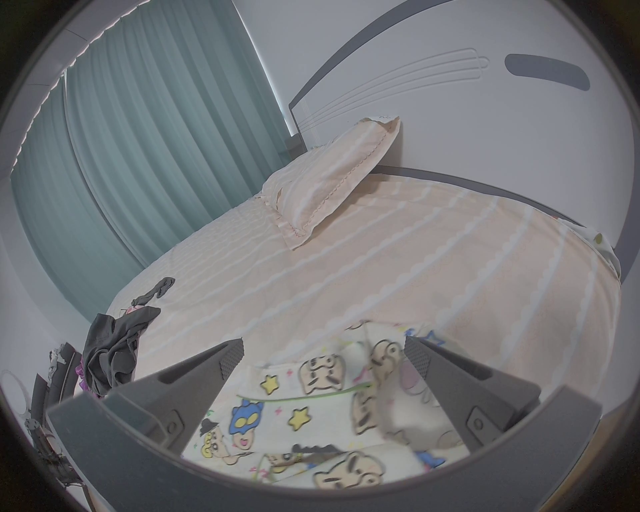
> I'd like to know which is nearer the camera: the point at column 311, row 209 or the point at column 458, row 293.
The point at column 458, row 293.
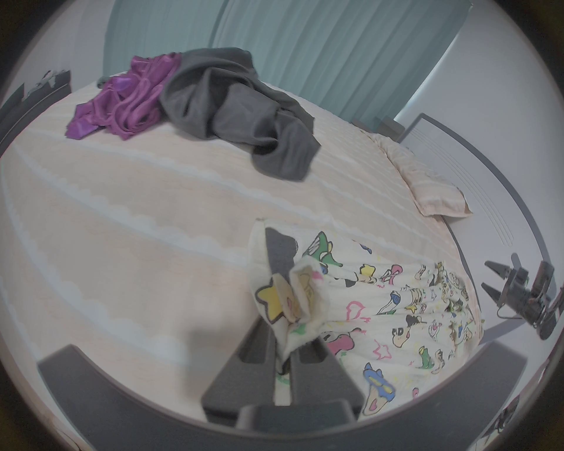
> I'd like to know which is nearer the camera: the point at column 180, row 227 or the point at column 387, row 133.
The point at column 180, row 227.
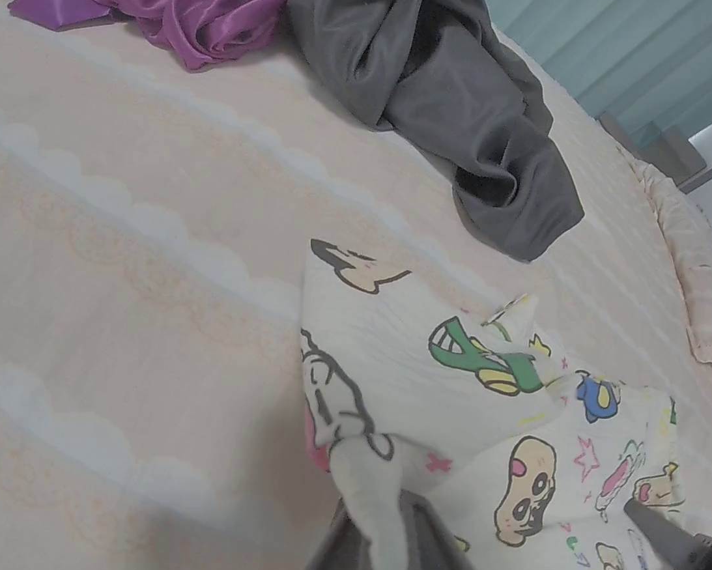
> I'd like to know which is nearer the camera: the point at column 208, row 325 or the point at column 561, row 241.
The point at column 208, row 325.
